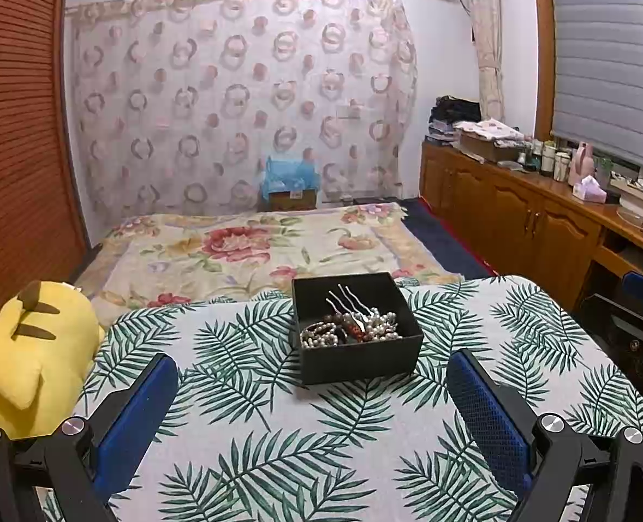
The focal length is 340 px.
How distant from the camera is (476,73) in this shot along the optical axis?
2.090m

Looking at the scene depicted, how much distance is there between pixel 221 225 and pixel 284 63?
3.939 ft

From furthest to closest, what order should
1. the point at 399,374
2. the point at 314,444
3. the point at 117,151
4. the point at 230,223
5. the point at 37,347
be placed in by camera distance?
1. the point at 117,151
2. the point at 230,223
3. the point at 37,347
4. the point at 399,374
5. the point at 314,444

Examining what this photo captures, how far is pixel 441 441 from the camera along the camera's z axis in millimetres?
272

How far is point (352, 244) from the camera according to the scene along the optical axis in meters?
1.294

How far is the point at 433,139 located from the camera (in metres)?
2.215

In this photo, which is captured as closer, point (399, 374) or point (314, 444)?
point (314, 444)

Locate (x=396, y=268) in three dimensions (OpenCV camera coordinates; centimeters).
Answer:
(25.4, 2.4, 112.2)

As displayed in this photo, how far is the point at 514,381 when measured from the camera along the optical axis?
32.8cm

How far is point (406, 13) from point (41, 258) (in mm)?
2498

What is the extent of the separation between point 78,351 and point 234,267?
63.6cm

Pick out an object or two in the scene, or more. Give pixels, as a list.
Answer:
- blinds (641,53)

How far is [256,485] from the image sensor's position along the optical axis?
235 millimetres

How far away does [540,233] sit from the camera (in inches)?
52.87

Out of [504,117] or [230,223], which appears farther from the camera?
[504,117]

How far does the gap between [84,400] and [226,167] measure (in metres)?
1.970

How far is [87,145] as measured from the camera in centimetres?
172.2

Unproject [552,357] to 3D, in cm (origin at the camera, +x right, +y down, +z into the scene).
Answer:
(30.7, 12.7, 35.5)
